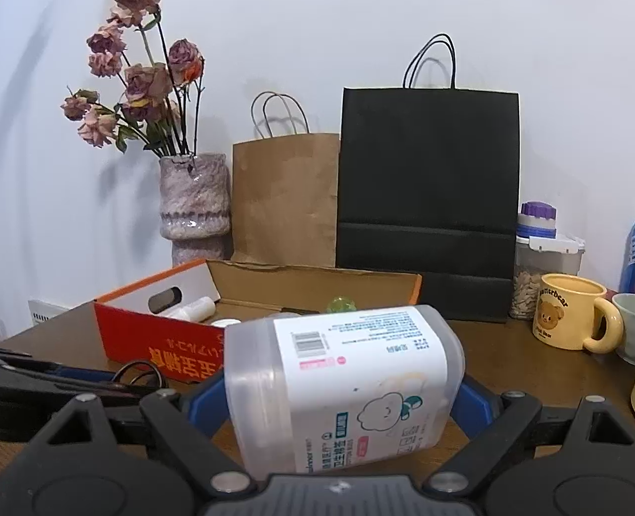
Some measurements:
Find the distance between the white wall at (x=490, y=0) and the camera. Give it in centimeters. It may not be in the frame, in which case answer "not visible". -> 48.0
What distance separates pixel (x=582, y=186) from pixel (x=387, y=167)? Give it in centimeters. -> 34.8
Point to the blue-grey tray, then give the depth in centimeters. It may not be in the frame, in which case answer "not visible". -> not visible
